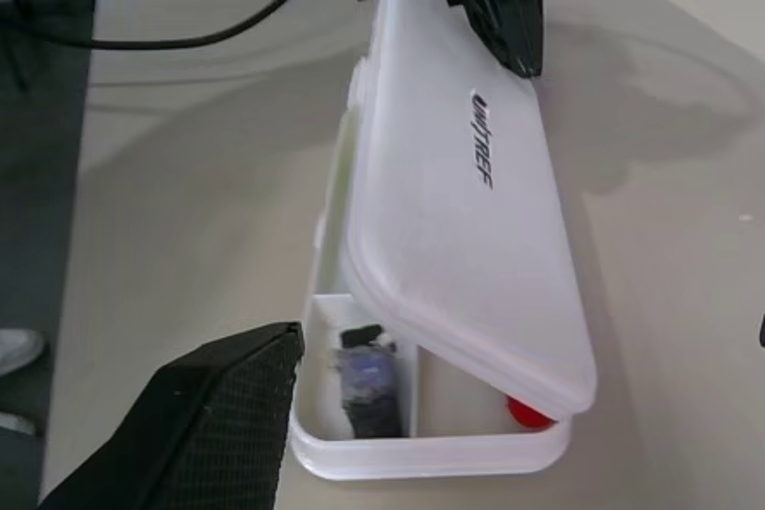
1. Measure the width of the dark marker from the image. Give it in metres.
approx. 0.018 m
2. The dark marker: how long, in metres?
approx. 0.036 m
3. How much distance separates the camera from the dark marker, in metres?
approx. 0.211 m
